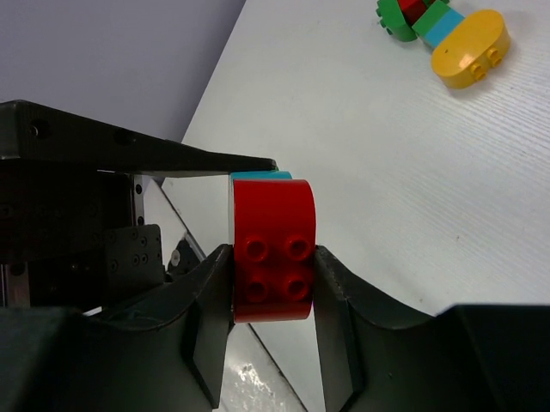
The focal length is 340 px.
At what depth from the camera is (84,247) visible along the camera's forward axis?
15.6cm

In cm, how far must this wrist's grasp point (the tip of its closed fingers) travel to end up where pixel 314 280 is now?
2.4

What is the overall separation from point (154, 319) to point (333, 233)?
1.130 ft

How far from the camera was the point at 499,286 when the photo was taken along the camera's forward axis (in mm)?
280

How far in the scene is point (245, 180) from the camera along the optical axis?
13.9 cm

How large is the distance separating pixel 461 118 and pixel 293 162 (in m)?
0.21

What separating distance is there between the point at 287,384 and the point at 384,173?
281 millimetres

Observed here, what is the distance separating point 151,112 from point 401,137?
484mm

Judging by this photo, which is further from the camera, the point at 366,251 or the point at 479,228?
the point at 366,251

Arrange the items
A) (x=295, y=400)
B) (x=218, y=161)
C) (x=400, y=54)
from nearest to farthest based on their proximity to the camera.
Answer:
(x=218, y=161) → (x=400, y=54) → (x=295, y=400)

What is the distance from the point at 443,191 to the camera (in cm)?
32.0

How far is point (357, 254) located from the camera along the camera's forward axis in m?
0.38

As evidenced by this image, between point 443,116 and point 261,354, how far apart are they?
0.36 metres

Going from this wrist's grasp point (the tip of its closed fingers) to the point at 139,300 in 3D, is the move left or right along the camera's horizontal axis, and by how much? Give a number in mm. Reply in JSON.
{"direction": "left", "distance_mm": 72}

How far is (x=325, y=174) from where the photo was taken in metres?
0.42

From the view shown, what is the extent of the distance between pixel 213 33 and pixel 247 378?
23.16 inches

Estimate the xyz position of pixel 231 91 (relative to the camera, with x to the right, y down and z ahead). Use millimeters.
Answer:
(-69, -194, 578)

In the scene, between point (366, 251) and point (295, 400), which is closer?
point (366, 251)

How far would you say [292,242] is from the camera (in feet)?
0.42

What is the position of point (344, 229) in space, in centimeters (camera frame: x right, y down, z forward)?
(8.3, 2.9, 39.0)

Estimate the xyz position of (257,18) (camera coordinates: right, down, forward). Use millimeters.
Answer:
(-24, -308, 555)

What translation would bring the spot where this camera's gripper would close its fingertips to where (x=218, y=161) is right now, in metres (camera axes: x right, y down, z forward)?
(-0.027, -0.043, 0.023)

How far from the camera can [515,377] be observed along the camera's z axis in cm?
2.9

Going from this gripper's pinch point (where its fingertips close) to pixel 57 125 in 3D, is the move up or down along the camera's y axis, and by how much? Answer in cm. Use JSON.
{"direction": "up", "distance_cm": 5.2}

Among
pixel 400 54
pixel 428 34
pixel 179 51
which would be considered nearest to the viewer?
pixel 428 34

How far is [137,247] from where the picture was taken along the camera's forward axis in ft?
0.63

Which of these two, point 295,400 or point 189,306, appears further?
point 295,400
